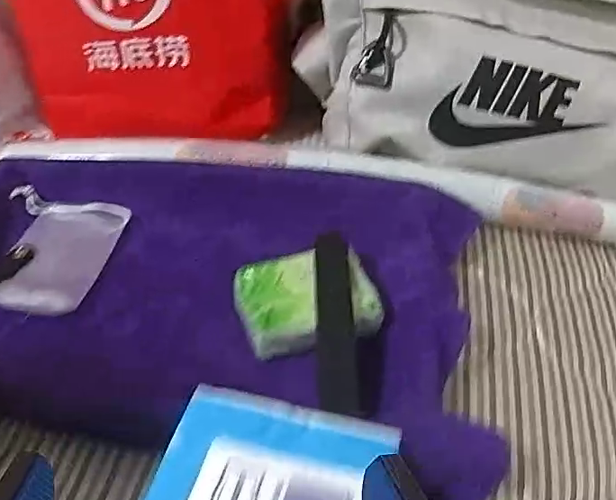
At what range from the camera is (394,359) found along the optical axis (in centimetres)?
28.2

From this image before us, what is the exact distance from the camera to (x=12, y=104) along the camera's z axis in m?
0.476

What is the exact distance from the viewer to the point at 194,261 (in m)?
0.364

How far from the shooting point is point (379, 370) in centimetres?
28.3

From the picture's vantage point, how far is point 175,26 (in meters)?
0.419

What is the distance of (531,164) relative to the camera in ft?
1.314

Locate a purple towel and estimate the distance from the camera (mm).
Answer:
[198, 283], 348 mm

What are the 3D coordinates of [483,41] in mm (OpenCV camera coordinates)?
(135, -157, 384)

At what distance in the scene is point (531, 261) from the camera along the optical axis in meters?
0.389

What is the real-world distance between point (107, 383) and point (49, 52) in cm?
34.2

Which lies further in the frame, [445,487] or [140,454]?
[140,454]

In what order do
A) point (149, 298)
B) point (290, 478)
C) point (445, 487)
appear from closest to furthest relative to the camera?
point (290, 478)
point (445, 487)
point (149, 298)

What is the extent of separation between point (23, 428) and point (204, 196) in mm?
205

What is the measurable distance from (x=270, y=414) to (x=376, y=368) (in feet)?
0.285

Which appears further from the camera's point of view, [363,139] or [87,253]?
[363,139]

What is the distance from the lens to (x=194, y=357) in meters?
0.300

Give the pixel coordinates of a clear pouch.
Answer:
(63, 256)

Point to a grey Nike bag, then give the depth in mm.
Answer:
(504, 76), 385 mm

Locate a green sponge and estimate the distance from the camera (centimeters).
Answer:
(288, 296), 30.9 centimeters

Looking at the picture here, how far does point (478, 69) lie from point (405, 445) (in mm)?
286

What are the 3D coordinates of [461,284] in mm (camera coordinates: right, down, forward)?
(105, 21, 367)
